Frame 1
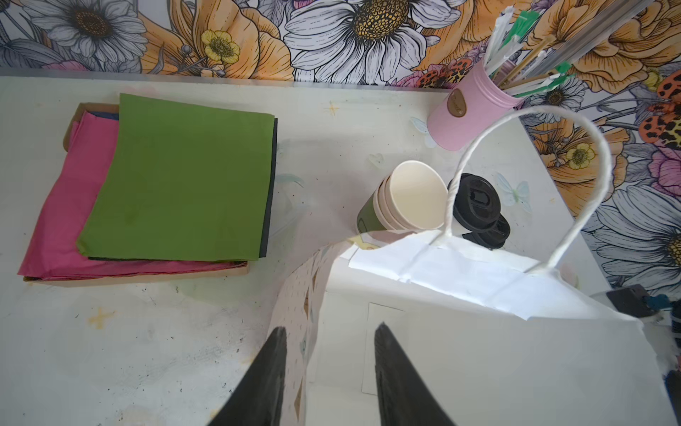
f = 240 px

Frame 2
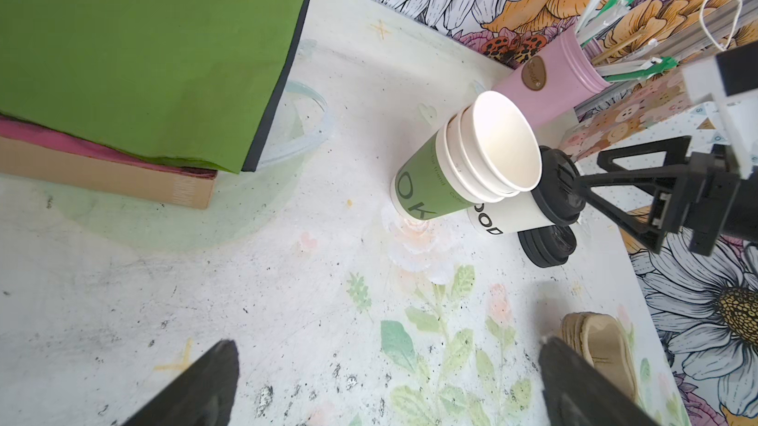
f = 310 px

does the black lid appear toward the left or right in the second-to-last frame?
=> right
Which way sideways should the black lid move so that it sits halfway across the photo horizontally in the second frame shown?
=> left
